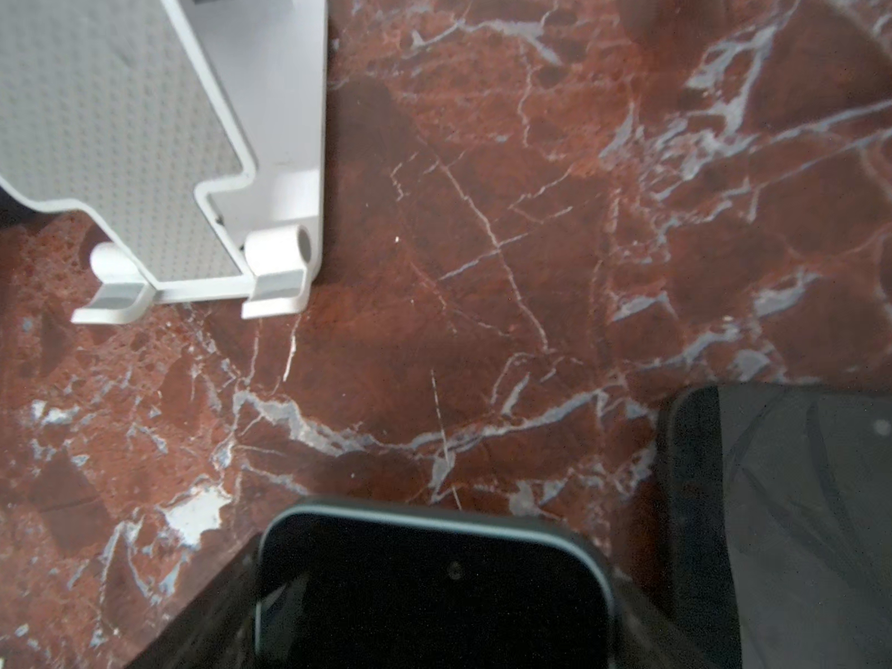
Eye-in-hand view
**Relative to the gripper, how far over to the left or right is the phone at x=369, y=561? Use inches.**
Left 0.3 inches

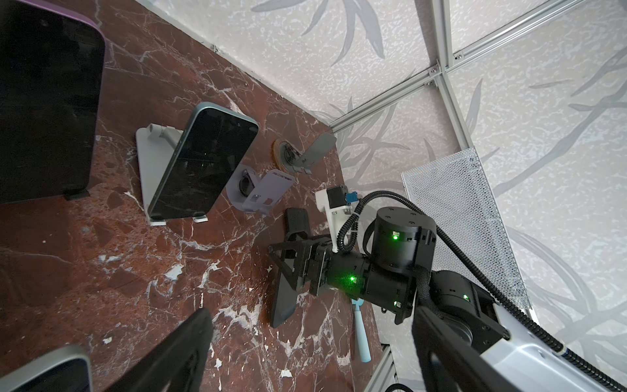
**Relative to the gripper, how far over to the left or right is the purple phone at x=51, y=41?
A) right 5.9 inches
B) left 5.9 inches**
B

